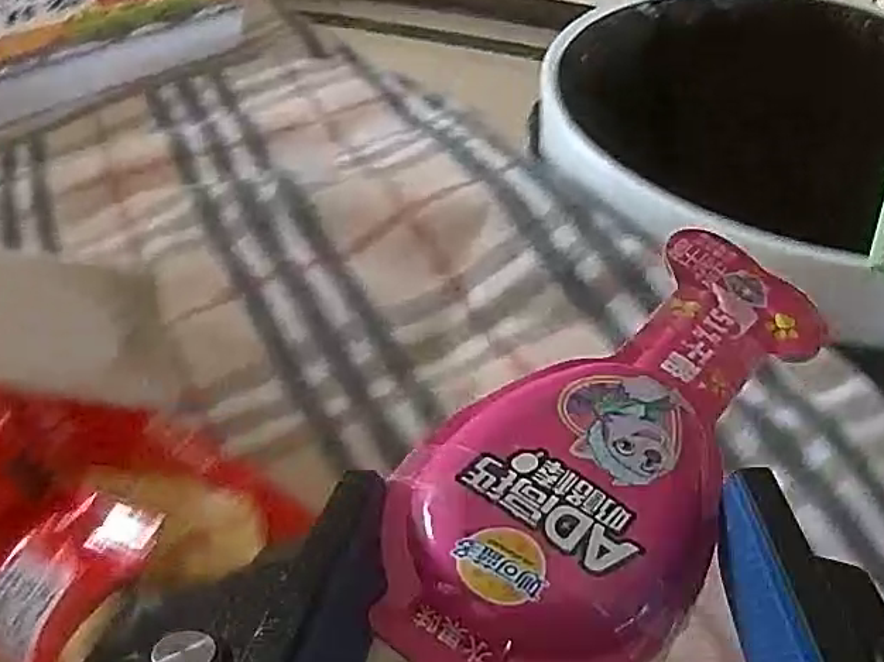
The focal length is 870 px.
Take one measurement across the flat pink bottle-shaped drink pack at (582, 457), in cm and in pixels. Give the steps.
Actual size ≈ 3.9 cm
Edge pixels: (509, 384), (705, 580)
Apparent size = √((705 − 509)² + (580 − 384)²) = 277 px
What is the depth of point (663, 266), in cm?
22.9
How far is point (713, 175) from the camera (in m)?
0.402
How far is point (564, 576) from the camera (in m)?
0.102
